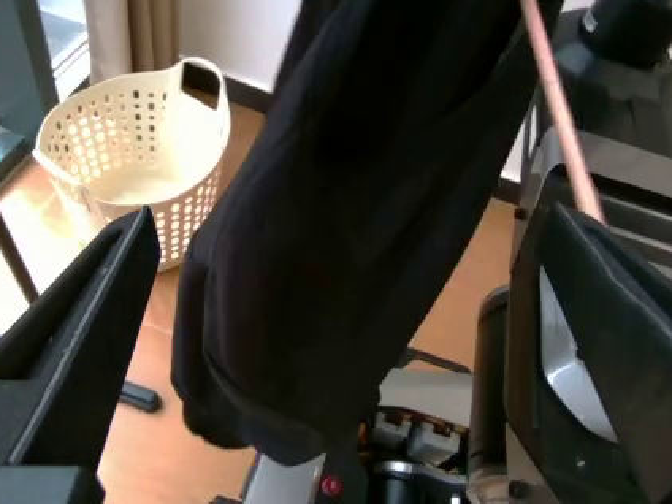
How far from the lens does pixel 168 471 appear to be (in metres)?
1.038

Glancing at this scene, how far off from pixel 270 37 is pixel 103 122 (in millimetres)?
532

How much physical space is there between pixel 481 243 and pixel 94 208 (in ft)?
3.507

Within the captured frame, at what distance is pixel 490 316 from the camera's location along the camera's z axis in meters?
0.481

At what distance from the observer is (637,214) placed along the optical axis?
427mm

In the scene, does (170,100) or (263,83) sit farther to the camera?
(263,83)

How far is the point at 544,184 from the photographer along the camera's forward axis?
1.393ft

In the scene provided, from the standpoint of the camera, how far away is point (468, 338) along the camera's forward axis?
1.361 metres

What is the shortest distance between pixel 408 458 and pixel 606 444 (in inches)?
27.30

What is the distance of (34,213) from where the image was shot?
1.285 m

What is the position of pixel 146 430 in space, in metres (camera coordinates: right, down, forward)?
(-0.402, 0.376, 1.070)

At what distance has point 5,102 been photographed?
1.235 m

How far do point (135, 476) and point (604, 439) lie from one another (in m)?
0.959

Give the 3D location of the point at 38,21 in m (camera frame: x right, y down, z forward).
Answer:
(-0.653, -0.506, 1.080)

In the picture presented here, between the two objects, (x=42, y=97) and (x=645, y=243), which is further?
(x=42, y=97)

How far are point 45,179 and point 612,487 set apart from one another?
145.7 centimetres

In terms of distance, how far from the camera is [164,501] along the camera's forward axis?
100.1 cm

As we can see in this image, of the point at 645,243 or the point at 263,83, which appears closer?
the point at 645,243

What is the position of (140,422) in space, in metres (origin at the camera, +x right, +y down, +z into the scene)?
(-0.418, 0.361, 1.075)

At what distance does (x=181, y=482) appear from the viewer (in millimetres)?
1033

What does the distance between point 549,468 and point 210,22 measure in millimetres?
1471

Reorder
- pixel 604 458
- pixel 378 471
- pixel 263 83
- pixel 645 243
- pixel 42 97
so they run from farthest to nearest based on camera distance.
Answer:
pixel 263 83
pixel 42 97
pixel 378 471
pixel 645 243
pixel 604 458

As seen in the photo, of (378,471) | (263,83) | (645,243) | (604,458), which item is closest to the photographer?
(604,458)
